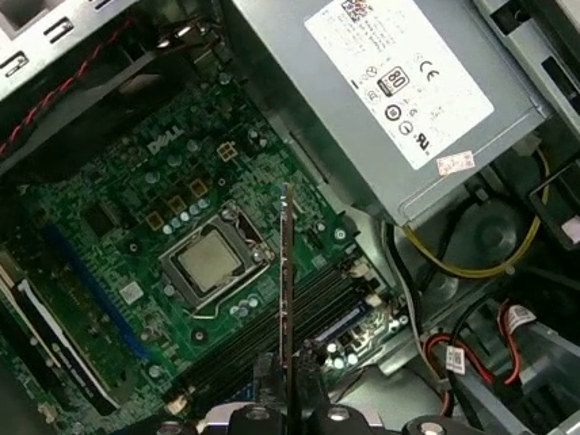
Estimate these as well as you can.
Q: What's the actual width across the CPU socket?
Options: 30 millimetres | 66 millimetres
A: 66 millimetres
